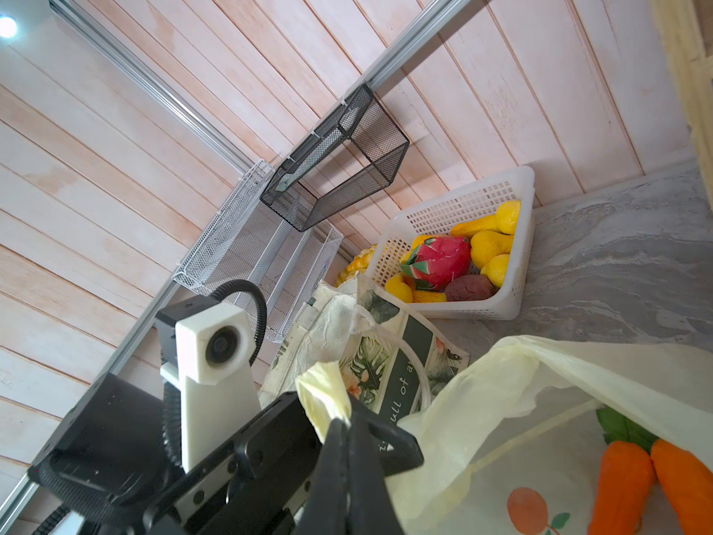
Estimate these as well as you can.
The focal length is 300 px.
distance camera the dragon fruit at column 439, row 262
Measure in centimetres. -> 56.9 cm
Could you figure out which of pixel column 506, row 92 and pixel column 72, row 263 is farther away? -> Pixel column 72, row 263
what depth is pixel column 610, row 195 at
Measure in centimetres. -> 49.7 cm
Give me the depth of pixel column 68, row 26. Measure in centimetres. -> 63.5 cm
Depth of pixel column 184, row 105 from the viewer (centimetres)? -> 73.6 cm
